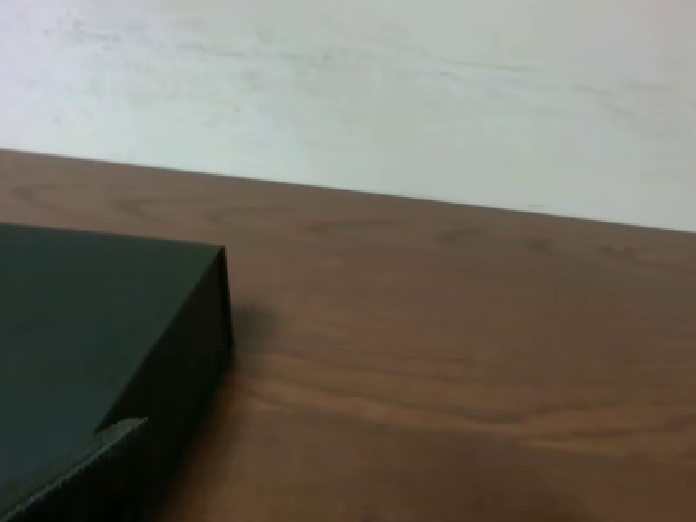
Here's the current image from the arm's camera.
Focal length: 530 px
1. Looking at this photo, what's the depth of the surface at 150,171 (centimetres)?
64.5 cm
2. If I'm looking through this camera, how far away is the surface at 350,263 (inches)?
19.0 in
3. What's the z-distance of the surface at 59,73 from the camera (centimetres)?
60.8 cm
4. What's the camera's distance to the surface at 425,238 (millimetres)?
528 mm
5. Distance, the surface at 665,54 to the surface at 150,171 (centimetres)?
56.3 cm
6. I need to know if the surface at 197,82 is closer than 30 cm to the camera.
No
